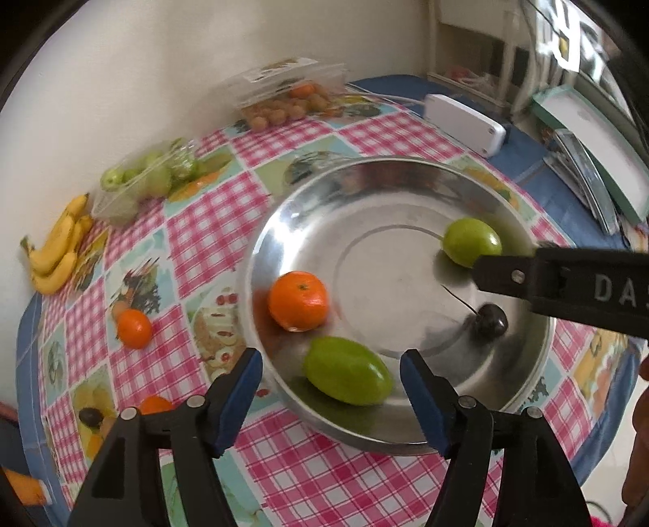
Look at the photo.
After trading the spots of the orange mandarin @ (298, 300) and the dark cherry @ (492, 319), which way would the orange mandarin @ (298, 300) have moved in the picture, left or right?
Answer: right
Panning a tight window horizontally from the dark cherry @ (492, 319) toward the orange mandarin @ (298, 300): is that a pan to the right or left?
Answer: left
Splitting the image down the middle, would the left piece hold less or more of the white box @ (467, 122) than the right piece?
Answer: less
